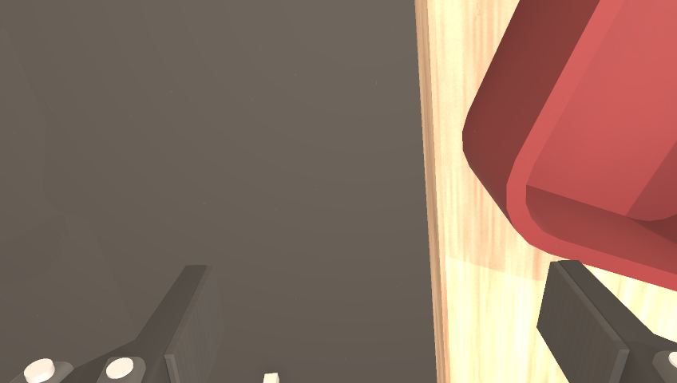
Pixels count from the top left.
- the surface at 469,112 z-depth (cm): 15.3
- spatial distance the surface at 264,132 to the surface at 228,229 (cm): 28.9
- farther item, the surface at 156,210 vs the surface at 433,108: surface at 156,210
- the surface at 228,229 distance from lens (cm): 117.0
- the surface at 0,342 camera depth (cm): 133.7
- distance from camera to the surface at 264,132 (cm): 105.7
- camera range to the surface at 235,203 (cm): 113.7
